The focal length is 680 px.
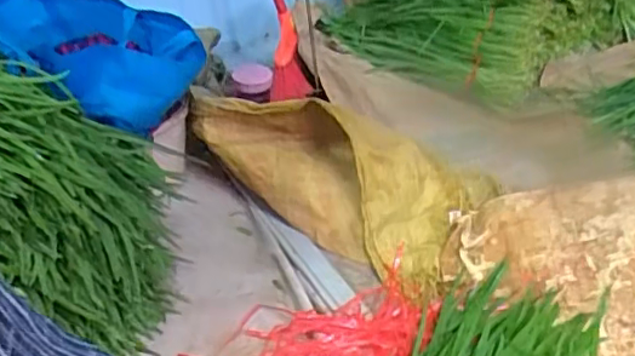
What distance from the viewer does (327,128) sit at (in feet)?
3.398

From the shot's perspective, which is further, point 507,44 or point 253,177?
point 507,44

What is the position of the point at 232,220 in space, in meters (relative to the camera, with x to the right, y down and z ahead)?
(-0.142, 0.071, 1.125)

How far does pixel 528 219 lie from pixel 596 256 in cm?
10.4

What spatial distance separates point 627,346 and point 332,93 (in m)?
0.622

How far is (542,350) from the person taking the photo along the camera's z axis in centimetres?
87.9

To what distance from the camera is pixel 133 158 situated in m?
0.983

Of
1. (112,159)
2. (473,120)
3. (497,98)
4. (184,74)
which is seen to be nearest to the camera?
(112,159)

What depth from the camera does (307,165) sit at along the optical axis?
1.095 m

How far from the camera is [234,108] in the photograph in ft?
3.477

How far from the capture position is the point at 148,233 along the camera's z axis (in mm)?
925

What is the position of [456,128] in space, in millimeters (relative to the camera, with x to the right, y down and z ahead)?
(236, -84, 1155)

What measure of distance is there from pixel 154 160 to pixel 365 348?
41.5cm

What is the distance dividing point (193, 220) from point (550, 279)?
54.1cm

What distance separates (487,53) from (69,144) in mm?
778

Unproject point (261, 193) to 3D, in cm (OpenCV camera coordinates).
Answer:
(-9.2, 2.5, 111.0)

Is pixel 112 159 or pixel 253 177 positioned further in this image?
pixel 253 177

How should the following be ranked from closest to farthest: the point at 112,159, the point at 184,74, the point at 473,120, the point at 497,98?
1. the point at 112,159
2. the point at 184,74
3. the point at 473,120
4. the point at 497,98

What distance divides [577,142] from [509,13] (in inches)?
10.42

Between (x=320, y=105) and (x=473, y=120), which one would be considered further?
(x=473, y=120)

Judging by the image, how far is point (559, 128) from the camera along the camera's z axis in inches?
50.32

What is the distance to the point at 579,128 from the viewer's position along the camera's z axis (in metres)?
1.260

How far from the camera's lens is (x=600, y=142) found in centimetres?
120.6
